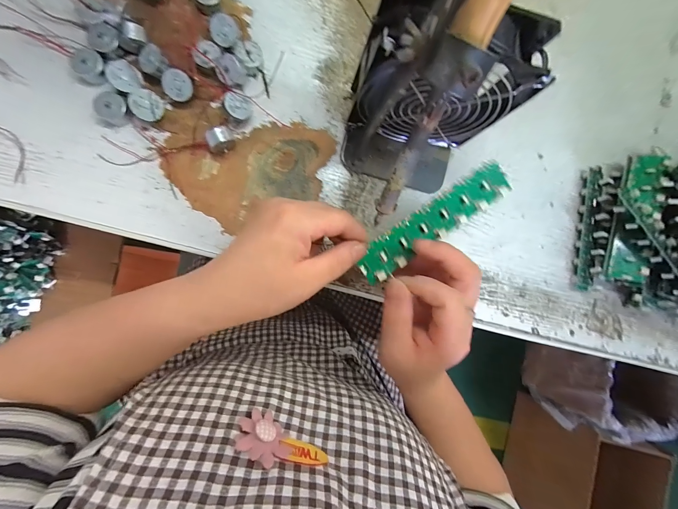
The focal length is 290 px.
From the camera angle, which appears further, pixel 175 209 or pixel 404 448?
pixel 175 209

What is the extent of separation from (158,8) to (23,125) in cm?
15.4

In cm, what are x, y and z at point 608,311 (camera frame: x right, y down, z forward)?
(31.0, 6.6, 33.1)

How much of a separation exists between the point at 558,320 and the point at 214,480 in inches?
13.91

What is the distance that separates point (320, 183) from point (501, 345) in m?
1.03

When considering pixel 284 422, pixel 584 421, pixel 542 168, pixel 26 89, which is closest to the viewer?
pixel 284 422

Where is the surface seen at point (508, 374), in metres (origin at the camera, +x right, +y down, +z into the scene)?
(0.607, 0.429, 1.030)

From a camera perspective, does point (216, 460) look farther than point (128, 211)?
No

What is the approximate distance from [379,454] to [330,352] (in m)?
0.13

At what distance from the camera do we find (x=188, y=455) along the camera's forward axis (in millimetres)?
169

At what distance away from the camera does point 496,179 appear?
0.23m

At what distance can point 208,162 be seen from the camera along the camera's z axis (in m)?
0.27

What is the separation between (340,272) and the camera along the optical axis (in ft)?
0.68

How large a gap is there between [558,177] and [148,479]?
44.1 cm

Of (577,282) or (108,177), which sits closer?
(108,177)

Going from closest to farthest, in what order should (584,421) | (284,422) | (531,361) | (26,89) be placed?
(284,422), (26,89), (584,421), (531,361)

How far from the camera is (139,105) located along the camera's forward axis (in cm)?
24.1

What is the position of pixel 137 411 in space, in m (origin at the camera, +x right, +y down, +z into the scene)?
(-0.130, 0.102, 0.186)

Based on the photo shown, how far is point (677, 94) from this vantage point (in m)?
0.35

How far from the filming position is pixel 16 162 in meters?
0.24

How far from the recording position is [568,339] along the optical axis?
0.32 meters

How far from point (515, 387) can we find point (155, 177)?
124.9 centimetres

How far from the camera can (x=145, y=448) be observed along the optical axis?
0.547 ft
